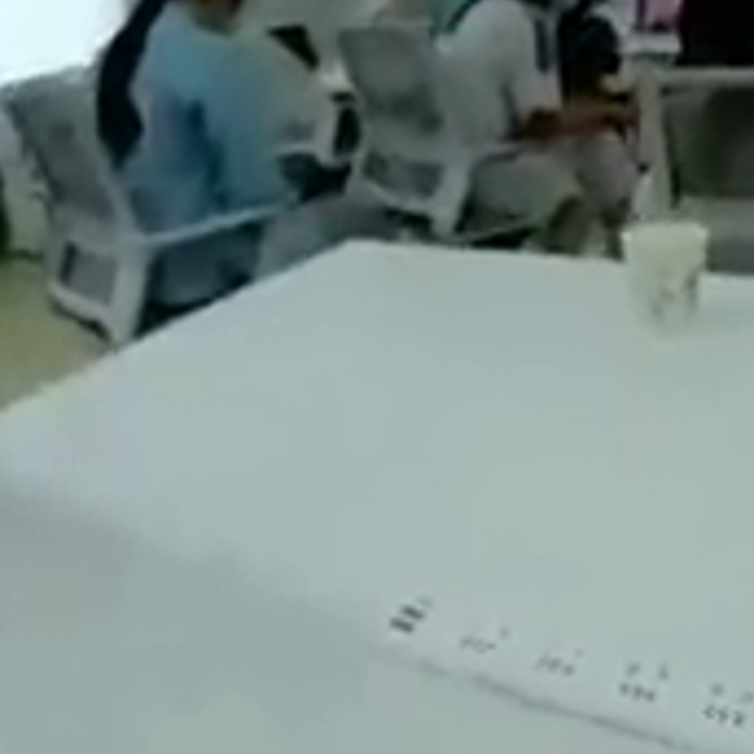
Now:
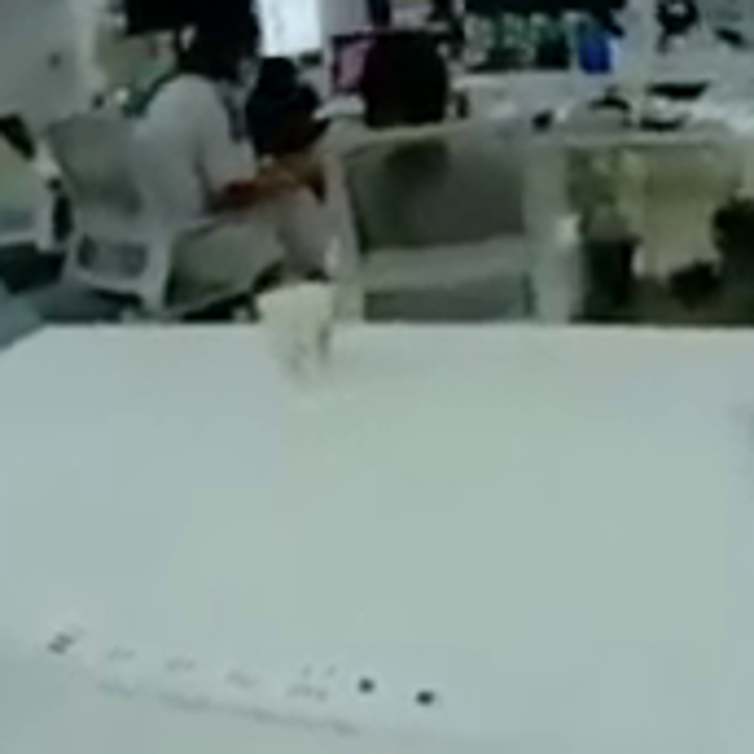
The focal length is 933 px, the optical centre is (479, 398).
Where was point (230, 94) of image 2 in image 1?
[541, 19]
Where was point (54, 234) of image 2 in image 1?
[336, 148]
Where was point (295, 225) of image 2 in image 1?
[597, 162]
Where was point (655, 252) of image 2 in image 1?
out of view
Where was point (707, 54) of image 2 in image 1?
out of view
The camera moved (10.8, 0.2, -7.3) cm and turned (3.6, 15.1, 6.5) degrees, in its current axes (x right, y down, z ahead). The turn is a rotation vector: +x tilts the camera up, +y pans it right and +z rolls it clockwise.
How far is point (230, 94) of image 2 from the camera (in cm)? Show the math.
Same point in image 1: (541, 19)
Lens distortion: too large to triangulate
Estimated depth: about 222.9 cm
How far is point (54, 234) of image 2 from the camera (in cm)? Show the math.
Same point in image 1: (336, 148)
Lens distortion: too large to triangulate
Estimated depth: about 322.8 cm
